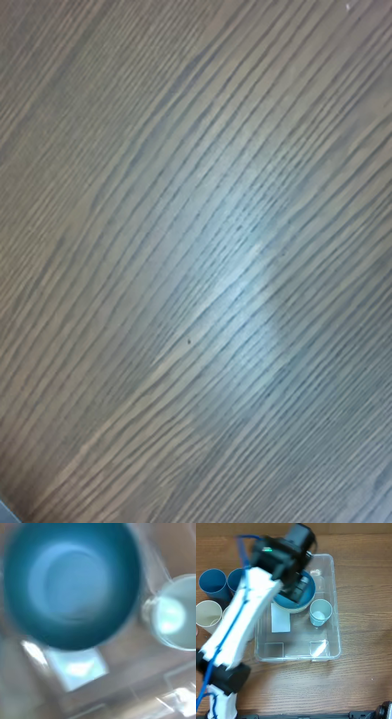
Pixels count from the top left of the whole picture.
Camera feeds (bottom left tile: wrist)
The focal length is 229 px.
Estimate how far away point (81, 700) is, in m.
0.370
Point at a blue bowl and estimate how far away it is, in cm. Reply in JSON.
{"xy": [71, 581], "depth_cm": 31.1}
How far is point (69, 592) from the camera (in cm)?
31.3
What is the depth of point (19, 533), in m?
0.265
